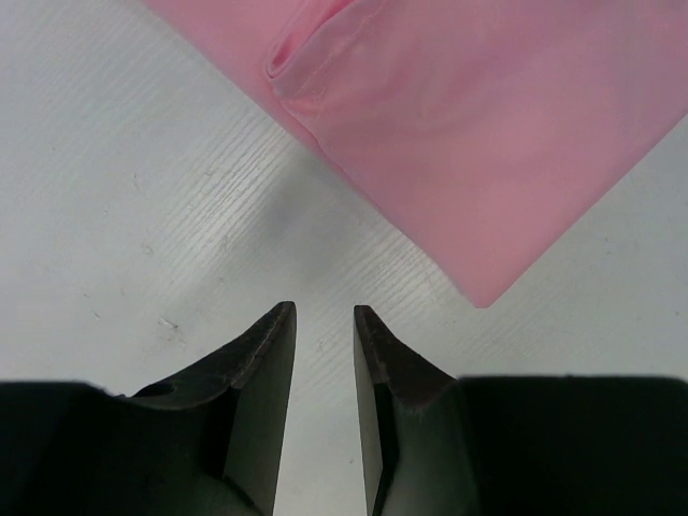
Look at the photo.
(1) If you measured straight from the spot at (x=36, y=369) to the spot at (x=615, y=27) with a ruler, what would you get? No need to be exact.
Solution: Approx. 15 inches.
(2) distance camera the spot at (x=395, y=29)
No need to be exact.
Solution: Approx. 8 inches.
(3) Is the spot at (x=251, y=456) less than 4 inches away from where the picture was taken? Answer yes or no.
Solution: Yes.
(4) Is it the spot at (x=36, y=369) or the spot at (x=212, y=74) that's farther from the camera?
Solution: The spot at (x=36, y=369).
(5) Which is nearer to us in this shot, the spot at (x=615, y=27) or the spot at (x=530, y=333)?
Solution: The spot at (x=615, y=27).
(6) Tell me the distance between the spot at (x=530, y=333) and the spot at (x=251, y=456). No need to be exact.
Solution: Approx. 9 inches.
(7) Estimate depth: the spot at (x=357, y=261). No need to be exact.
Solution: Approx. 10 inches.
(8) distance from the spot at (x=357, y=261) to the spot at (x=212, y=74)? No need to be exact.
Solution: Approx. 5 inches.
